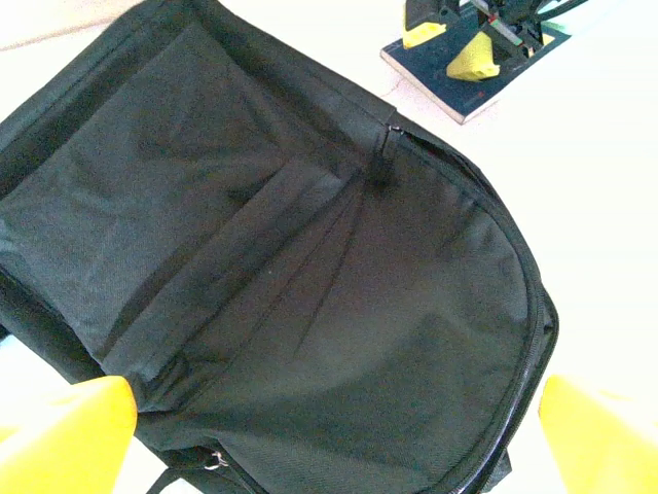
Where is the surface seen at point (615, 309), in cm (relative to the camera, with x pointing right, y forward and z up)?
(24.9, 35.0, -5.6)

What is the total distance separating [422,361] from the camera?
274 millimetres

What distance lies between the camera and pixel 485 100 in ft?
1.423

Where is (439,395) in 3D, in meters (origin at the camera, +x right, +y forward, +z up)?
(0.072, 0.264, -0.099)

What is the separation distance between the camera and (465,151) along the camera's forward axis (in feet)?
1.354

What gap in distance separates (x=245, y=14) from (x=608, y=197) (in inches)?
17.88

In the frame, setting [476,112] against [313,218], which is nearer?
[313,218]

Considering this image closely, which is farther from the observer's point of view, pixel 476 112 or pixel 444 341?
pixel 476 112

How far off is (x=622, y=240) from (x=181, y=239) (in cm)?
39.2

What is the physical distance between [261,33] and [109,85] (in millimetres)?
128

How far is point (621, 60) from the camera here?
0.489 metres

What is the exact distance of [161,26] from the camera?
1.036ft

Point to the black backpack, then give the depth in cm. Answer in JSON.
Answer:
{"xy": [308, 288], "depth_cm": 29.1}

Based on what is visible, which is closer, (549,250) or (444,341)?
(444,341)

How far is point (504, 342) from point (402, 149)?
0.556 ft

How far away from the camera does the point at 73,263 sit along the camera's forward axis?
0.878 ft

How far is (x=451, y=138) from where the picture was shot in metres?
0.419

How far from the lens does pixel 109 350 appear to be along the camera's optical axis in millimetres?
250
